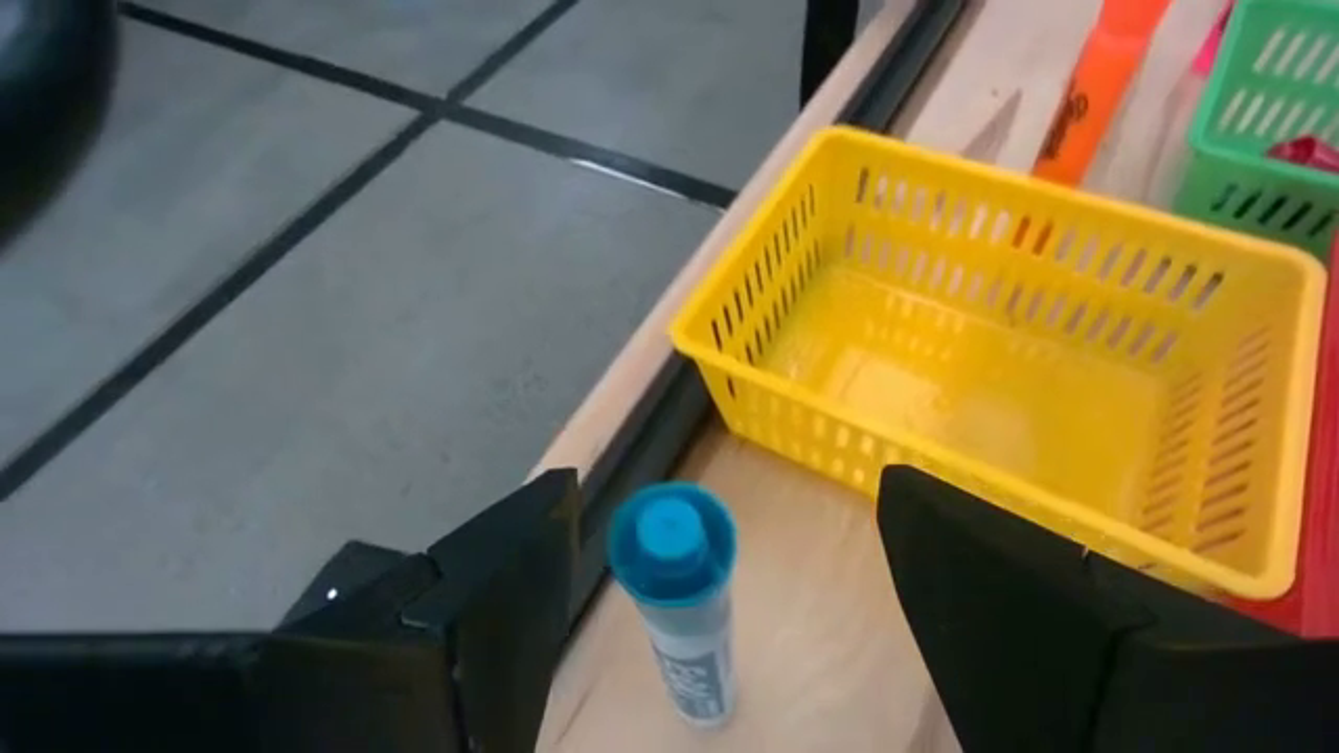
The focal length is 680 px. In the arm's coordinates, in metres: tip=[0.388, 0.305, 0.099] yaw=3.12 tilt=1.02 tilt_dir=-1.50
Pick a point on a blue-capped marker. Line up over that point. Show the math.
Blue-capped marker: pixel (674, 607)
Spot straight below the gripper: (765, 675)
Gap right in the image ≈ -0.010 m
Gap up in the image ≈ -0.018 m, after correcting for the viewing angle (in raw pixels, the point is above the landing spot)
Image right, in the arm's axes = (cos(yaw), sin(yaw)) = (cos(3.12), sin(3.12)) = (-1.000, 0.022)
Image up, in the arm's axes = (-sin(yaw), cos(yaw)) = (-0.022, -1.000)
Move = gap right × image right + gap up × image up = -0.010 × (-1.000, 0.022) + (-0.018) × (-0.022, -1.000) = (0.010, 0.018) m
Goal = tip + move = (0.388, 0.305) + (0.010, 0.018) = (0.398, 0.323) m
Length of the move = √(0.010² + 0.018²) = 0.021 m
Lined up already (within 0.02 m)? 0.021 ≥ 0.02, so no
